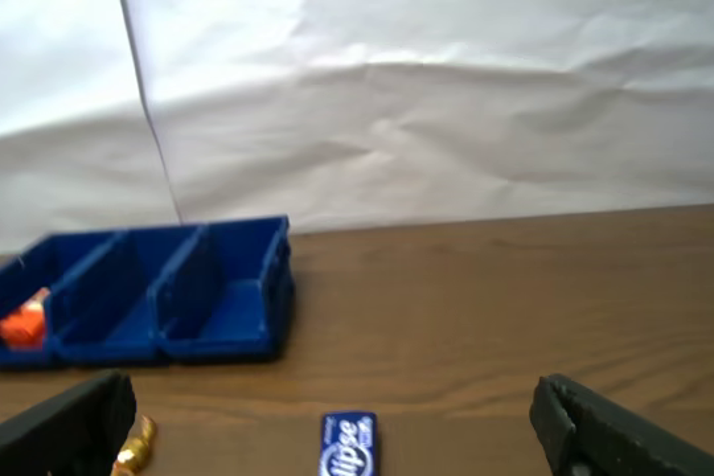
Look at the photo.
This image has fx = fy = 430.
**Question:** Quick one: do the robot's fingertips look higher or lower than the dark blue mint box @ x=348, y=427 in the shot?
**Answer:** The robot's fingertips are higher in the shot.

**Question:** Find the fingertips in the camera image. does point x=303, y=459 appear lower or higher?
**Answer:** In the camera image, point x=303, y=459 appears lower than the fingertips.

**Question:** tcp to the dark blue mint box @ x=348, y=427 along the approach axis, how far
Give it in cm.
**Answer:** 12.4 centimetres along the approach axis.

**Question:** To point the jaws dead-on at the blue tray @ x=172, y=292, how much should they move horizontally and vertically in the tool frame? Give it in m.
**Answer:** Shift 0.154 metres to the left and 0.154 metres down.

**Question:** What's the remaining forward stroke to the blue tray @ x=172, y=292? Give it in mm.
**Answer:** Roughly 249 millimetres.

